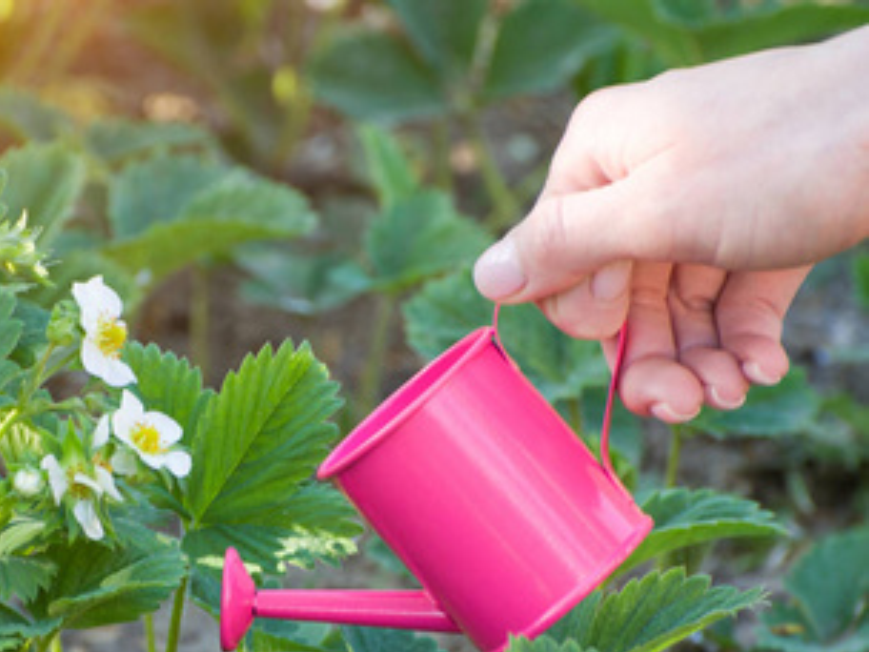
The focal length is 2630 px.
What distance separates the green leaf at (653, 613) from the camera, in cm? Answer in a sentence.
In camera coordinates, the green leaf at (653, 613) has a depth of 80.8 centimeters.
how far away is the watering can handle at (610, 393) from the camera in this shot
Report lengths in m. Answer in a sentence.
From the lens, the watering can handle at (610, 393) is about 0.831 meters away.
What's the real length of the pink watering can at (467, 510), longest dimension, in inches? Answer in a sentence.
The longest side of the pink watering can at (467, 510) is approximately 4.9 inches.
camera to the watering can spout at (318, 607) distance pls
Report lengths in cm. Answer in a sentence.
The distance between the lens and the watering can spout at (318, 607) is 78.3 centimeters.
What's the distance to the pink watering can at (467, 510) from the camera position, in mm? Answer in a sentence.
The pink watering can at (467, 510) appears at a camera distance of 783 millimeters.
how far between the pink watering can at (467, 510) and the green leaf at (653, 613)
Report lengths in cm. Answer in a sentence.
A straight line from the pink watering can at (467, 510) to the green leaf at (653, 613) would be 7.2 centimeters long.
